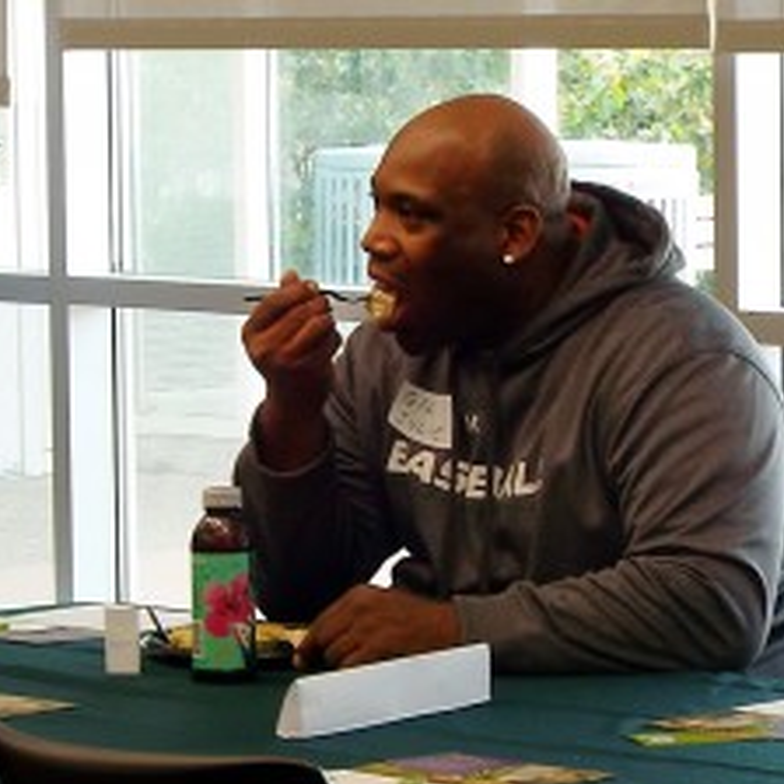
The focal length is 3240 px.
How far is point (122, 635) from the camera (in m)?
3.49
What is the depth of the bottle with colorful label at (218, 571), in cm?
338.9
